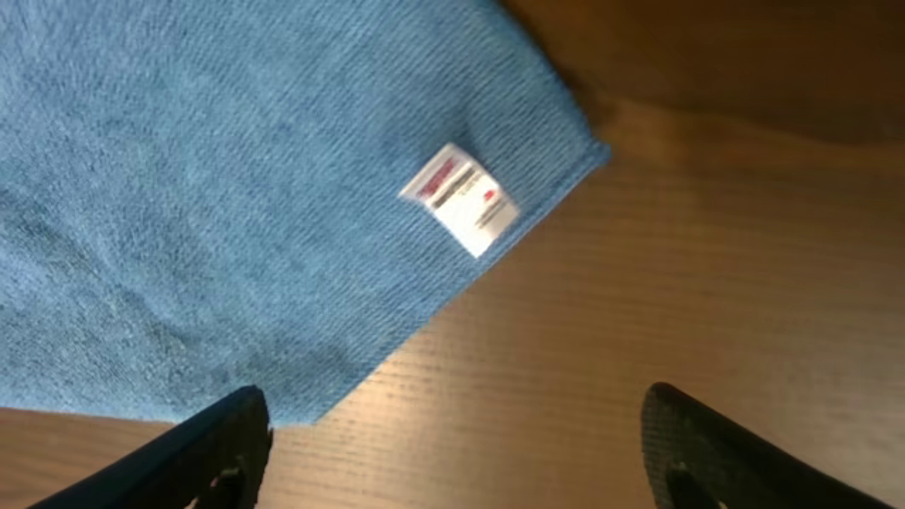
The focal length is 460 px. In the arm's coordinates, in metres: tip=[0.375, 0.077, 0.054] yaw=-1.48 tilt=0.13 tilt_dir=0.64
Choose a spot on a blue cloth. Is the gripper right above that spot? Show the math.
Blue cloth: at (224, 262)
Where the gripper would land: (462, 294)
Offset right in the picture ≈ -0.083 m
Offset up in the picture ≈ 0.010 m
Picture right, in the arm's axes = (cos(yaw), sin(yaw)) = (cos(-1.48), sin(-1.48)) = (0.091, -0.996)
Picture up, in the arm's axes = (-sin(yaw), cos(yaw)) = (0.996, 0.091)
Move = offset right × picture right + offset up × picture up = -0.083 × (0.091, -0.996) + 0.010 × (0.996, 0.091) = (0.002, 0.084) m
Goal = tip + move = (0.375, 0.077) + (0.002, 0.084) = (0.377, 0.161) m
Distance to move = √(0.002² + 0.084²) = 0.084 m
Lined up (within 0.02 m)? 0.084 ≥ 0.02, so no
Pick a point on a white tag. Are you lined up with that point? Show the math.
White tag: at (454, 185)
Where the gripper would land: (462, 294)
Offset right in the picture ≈ -0.003 m
Offset up in the picture ≈ 0.037 m
Picture right, in the arm's axes = (cos(yaw), sin(yaw)) = (cos(-1.48), sin(-1.48)) = (0.091, -0.996)
Picture up, in the arm's axes = (-sin(yaw), cos(yaw)) = (0.996, 0.091)
Move = offset right × picture right + offset up × picture up = -0.003 × (0.091, -0.996) + 0.037 × (0.996, 0.091) = (0.037, 0.006) m
Goal = tip + move = (0.375, 0.077) + (0.037, 0.006) = (0.412, 0.083) m
Distance to move = √(0.037² + 0.006²) = 0.037 m
Lined up (within 0.02 m)? 0.037 ≥ 0.02, so no
